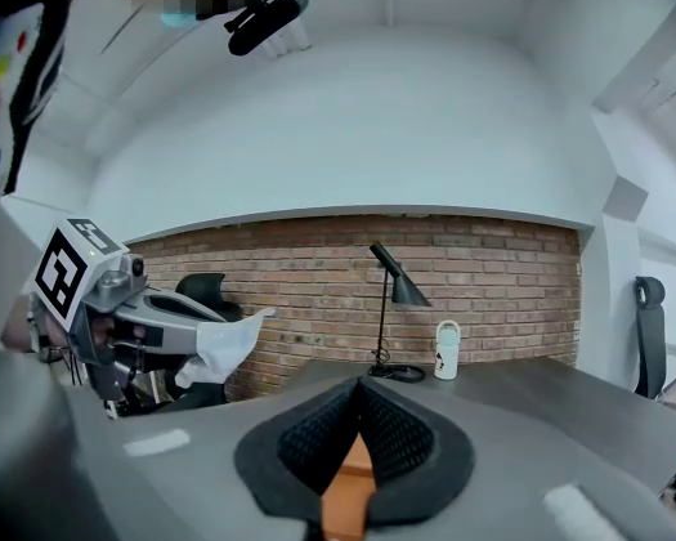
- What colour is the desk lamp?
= Black
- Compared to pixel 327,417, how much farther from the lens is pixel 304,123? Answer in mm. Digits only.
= 827
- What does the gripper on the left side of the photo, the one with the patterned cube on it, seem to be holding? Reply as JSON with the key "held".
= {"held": "a thin, crumpled white sheet, like cloth or tissue"}
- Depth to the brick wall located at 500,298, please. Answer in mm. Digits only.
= 725
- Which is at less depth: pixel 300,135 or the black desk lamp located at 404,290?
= black desk lamp located at 404,290
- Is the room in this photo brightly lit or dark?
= Brightly lit
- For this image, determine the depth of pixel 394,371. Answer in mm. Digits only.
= 685
